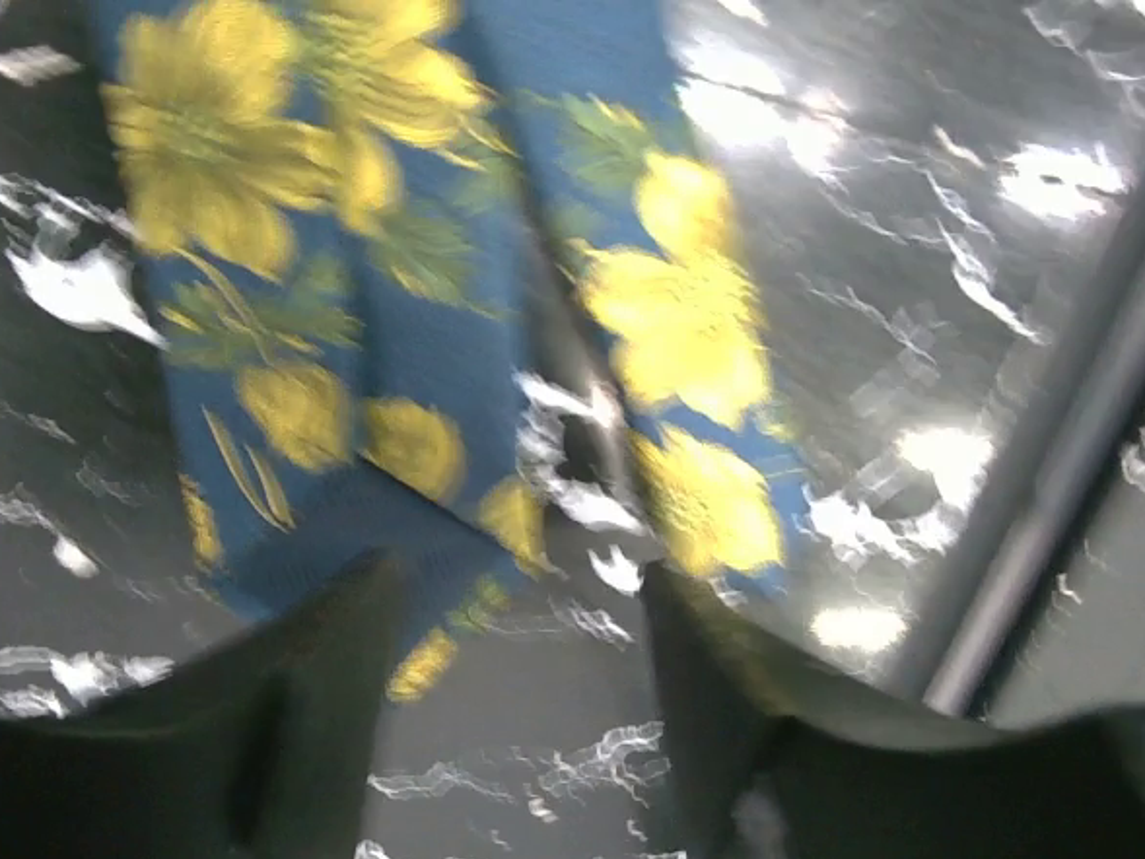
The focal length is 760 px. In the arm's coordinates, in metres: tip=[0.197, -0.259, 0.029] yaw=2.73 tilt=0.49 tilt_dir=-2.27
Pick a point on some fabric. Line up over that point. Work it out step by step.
Fabric: at (339, 164)
Going straight down, the gripper lands at: (516, 545)
Gap right in the picture ≈ -0.030 m
Gap up in the picture ≈ 0.074 m
Picture right, in the arm's axes = (cos(yaw), sin(yaw)) = (cos(2.73), sin(2.73)) = (-0.916, 0.400)
Picture up, in the arm's axes = (-sin(yaw), cos(yaw)) = (-0.400, -0.916)
Move = gap right * picture right + gap up * picture up = -0.030 * (-0.916, 0.400) + 0.074 * (-0.400, -0.916) = (-0.002, -0.080) m
Target = tip + move = (0.197, -0.259) + (-0.002, -0.080) = (0.195, -0.339) m
Length of the move = sqrt((-0.002)^2 + (-0.080)^2) = 0.080 m
Lined up to begin with (within 0.02 m)? 0.080 >= 0.02, so no
